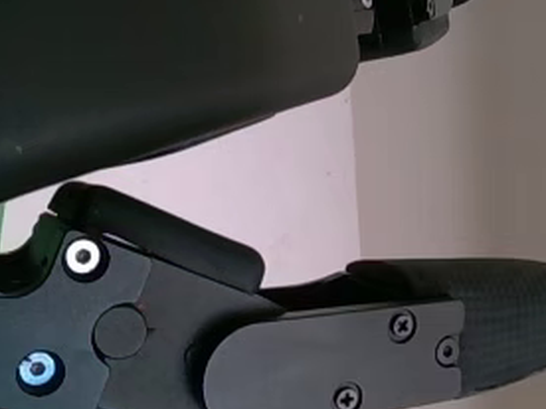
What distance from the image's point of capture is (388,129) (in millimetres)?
629

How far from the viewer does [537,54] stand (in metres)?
0.585

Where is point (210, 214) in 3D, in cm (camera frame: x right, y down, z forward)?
(-3.1, 0.5, 39.4)

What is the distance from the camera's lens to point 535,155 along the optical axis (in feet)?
1.967

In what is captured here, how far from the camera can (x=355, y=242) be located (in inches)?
24.53

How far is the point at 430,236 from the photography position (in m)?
0.636

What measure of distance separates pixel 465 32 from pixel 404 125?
0.084 metres

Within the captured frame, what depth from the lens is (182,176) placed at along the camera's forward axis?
0.372m

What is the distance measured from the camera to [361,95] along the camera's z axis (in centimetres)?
63.0

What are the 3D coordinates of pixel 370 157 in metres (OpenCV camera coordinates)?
(0.080, -0.038, 0.638)

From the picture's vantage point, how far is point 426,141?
62.3cm

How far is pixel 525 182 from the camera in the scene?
1.989ft

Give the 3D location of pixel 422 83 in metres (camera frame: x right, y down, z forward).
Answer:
(0.117, -0.094, 0.615)
